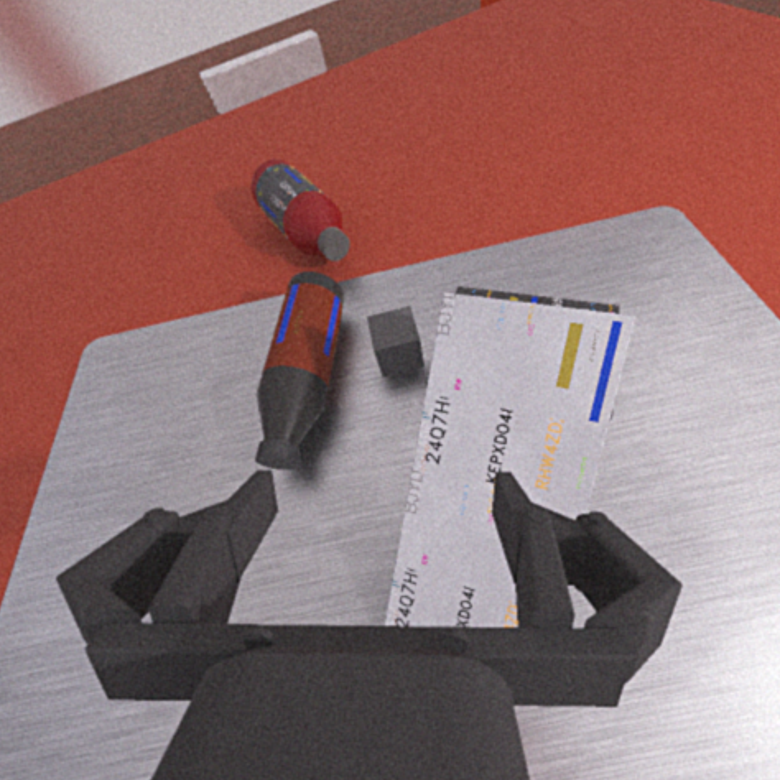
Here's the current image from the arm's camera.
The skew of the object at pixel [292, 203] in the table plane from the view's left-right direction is 56 degrees.
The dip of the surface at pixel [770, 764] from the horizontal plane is 0 degrees.
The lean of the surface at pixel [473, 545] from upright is 56 degrees.
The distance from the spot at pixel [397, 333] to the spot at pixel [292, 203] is 8 inches.
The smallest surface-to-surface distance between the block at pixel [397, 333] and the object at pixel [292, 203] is 4 inches.
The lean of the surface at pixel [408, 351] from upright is 1 degree.
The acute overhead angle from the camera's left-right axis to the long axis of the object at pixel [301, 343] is 85 degrees.
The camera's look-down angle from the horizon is 57 degrees.
